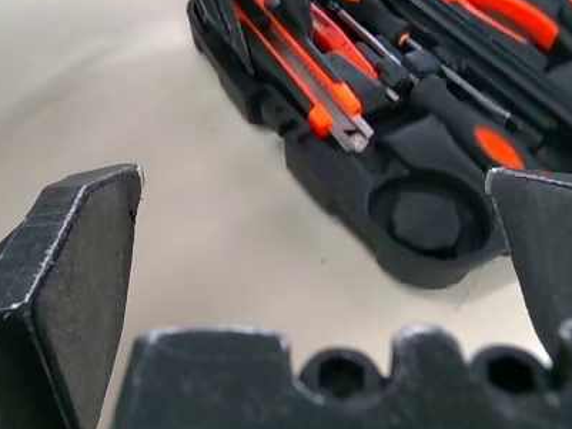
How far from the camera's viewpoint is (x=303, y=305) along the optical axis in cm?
26.1

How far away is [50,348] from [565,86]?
333mm

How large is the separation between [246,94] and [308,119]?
0.038m

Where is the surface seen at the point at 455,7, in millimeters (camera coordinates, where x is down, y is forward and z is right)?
(-133, 352, 109)

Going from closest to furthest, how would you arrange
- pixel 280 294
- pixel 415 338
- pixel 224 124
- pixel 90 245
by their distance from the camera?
pixel 415 338
pixel 90 245
pixel 280 294
pixel 224 124

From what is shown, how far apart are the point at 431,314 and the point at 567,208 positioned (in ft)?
0.620

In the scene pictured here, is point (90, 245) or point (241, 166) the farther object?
point (241, 166)

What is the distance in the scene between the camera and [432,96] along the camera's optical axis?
0.309 m

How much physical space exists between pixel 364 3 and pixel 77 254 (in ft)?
1.088

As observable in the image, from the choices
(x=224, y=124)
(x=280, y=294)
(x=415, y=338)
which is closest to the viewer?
(x=415, y=338)

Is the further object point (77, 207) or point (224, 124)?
point (224, 124)

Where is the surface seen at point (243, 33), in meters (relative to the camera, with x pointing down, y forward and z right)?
(-0.109, 0.329, -0.026)

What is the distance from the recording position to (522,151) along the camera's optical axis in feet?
0.957

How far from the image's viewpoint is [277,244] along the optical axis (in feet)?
0.916

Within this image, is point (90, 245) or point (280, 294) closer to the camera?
point (90, 245)

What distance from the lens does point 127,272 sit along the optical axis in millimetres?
95

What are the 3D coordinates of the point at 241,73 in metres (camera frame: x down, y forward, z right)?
(-0.083, 0.323, -0.026)

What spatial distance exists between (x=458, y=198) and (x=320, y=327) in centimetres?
9.4

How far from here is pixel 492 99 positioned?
32.1cm

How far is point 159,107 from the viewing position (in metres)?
0.329

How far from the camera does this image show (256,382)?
0.050 metres

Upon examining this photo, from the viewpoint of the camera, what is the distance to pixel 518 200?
9.3cm

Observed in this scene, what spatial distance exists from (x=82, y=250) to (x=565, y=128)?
298 mm
